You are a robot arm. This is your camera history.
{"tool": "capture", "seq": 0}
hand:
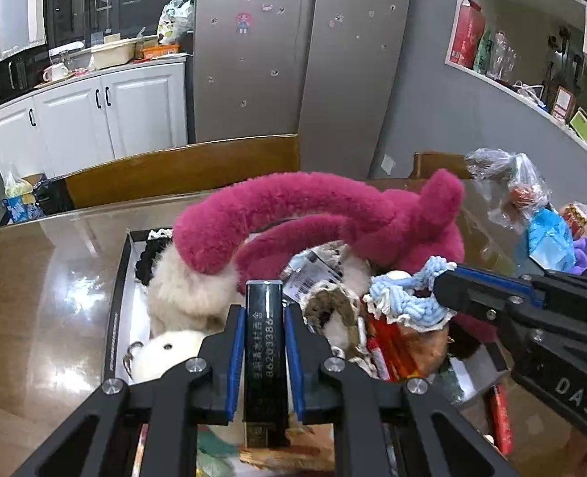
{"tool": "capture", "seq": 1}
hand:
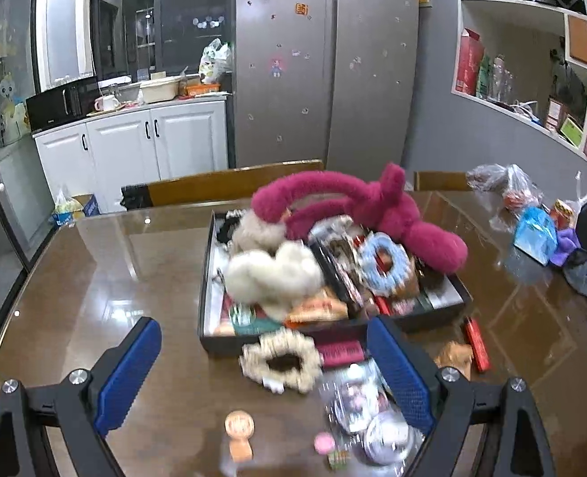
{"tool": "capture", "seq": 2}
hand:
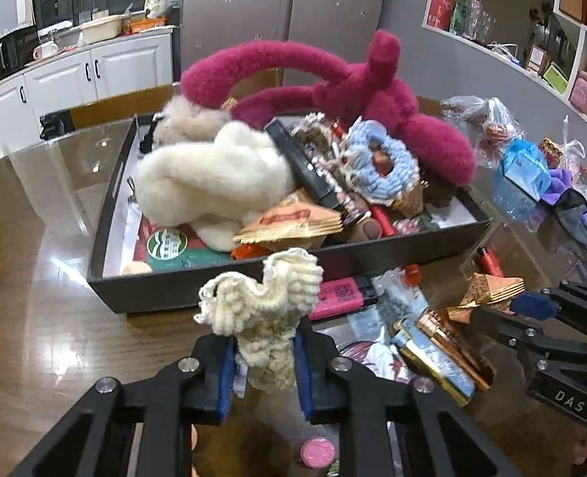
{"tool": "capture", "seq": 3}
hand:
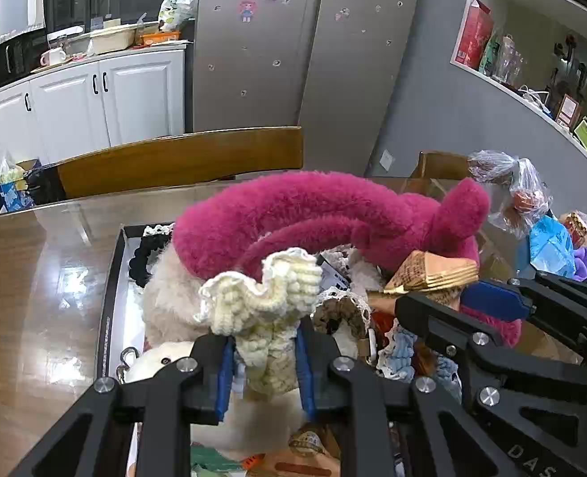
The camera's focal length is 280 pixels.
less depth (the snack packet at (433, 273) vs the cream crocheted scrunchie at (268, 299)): the cream crocheted scrunchie
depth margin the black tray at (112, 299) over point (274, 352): 65 millimetres
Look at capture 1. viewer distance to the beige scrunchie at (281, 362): 240 millimetres
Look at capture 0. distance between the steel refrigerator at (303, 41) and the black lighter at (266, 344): 1116 millimetres
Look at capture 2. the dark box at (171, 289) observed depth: 135 millimetres
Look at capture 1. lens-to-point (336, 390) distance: 226 millimetres
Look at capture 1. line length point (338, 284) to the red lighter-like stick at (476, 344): 201 millimetres
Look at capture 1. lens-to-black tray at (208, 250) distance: 329 millimetres
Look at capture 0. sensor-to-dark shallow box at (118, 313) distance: 175 millimetres
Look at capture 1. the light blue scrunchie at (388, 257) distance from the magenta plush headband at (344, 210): 88 millimetres
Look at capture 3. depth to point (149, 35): 995 millimetres
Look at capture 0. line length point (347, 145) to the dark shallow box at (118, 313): 1297 millimetres
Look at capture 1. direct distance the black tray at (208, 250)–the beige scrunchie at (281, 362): 166 millimetres
